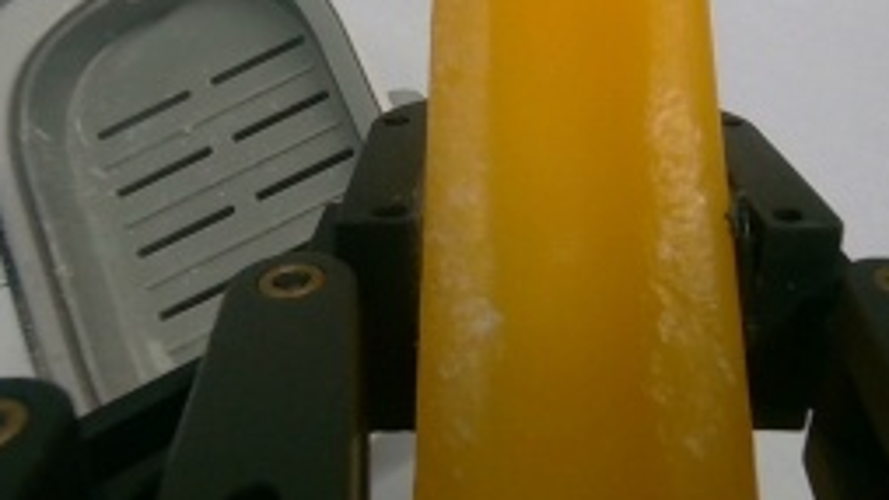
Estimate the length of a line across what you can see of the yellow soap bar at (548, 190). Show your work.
Real size ≈ 3.2 cm
Edge pixels: (425, 190), (726, 190)
Apparent size = 726 − 425 = 301 px
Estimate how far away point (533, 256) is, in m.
0.077
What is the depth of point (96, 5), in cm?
18.5
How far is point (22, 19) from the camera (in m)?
0.175
